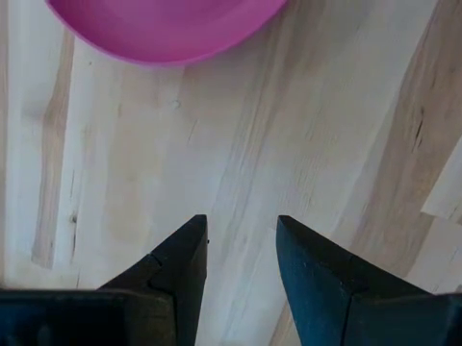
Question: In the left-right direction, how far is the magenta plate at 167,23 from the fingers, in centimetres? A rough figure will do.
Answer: 4 centimeters to the left

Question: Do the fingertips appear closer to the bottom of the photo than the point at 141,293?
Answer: no

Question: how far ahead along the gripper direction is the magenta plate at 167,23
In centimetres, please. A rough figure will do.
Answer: 13 centimeters

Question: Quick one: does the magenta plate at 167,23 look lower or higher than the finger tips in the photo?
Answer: higher

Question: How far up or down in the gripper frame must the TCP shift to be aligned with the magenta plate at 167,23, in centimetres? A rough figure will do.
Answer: 8 centimeters up

